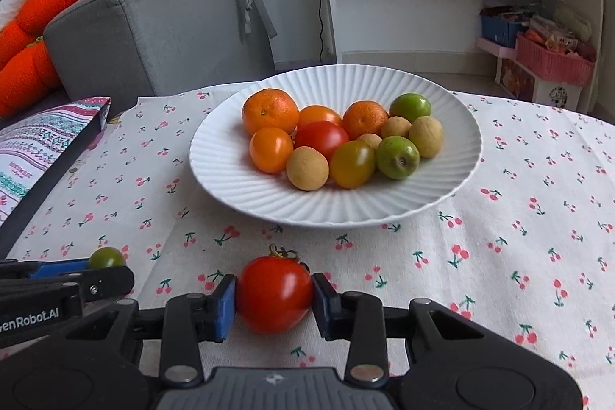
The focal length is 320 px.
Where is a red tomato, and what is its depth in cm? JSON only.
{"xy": [274, 290], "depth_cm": 12.0}
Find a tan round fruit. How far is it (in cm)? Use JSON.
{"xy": [307, 170], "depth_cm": 18.9}
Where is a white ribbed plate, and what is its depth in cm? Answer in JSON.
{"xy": [223, 168], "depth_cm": 20.9}
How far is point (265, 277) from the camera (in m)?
0.123
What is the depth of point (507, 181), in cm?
19.6
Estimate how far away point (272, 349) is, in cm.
14.9
